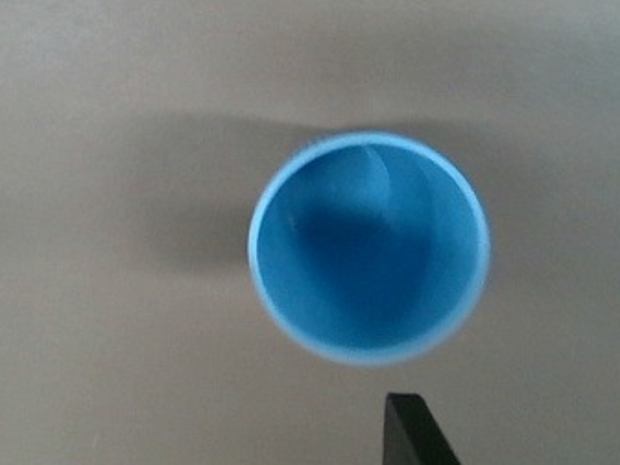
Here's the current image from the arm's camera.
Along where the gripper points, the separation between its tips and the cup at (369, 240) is 19 cm.
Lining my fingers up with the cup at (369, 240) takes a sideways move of 8 cm right.
